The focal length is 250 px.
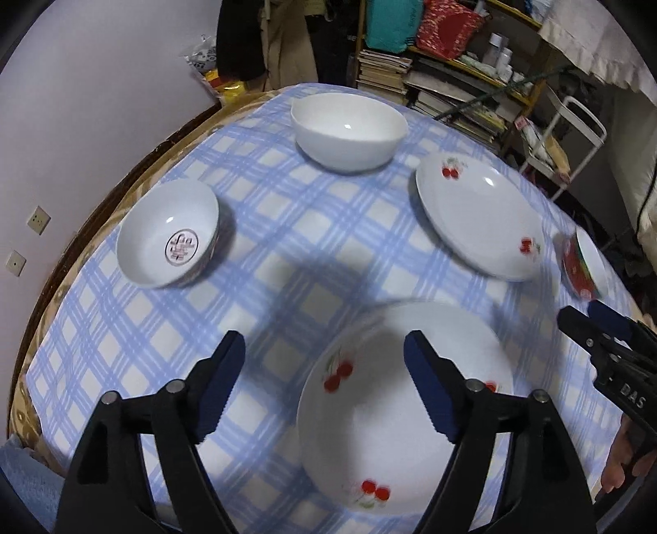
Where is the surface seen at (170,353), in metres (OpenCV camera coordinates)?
(-0.140, 0.077, 0.188)

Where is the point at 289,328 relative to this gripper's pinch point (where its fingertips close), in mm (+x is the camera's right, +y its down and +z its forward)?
(-30, 16, 76)

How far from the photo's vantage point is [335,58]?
2.547ft

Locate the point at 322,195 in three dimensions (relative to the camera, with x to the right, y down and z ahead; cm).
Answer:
(-0.3, -7.4, 25.7)

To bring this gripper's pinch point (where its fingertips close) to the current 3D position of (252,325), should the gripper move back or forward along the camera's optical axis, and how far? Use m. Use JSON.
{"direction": "forward", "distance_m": 0.073}

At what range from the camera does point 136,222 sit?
20.1 centimetres

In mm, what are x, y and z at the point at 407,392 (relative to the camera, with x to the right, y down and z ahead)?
(68, 104, 184)

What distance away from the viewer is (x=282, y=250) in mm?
231

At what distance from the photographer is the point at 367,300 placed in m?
0.221

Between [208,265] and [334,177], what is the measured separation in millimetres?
165

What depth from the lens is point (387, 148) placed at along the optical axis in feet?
0.768

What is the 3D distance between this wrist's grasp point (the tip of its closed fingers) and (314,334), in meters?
0.080

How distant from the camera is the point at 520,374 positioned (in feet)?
0.619

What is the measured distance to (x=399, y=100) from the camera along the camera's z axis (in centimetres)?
81.5

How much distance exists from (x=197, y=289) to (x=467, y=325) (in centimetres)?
24.2

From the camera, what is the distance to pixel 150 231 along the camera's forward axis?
21.7 cm

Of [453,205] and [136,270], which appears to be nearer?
[136,270]

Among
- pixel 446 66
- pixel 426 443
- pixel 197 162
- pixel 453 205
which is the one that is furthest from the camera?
pixel 446 66

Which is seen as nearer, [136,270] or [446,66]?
[136,270]

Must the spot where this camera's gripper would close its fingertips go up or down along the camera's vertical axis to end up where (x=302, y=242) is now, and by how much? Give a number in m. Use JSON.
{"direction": "up", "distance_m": 0.058}

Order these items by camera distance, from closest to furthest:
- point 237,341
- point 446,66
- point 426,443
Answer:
point 237,341 → point 426,443 → point 446,66

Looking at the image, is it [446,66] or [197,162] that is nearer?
[197,162]

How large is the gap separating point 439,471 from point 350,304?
178mm

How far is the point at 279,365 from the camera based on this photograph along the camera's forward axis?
193mm

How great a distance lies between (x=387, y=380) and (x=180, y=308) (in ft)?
0.640

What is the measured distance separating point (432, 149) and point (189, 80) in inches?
41.64

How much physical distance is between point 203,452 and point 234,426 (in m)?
0.043
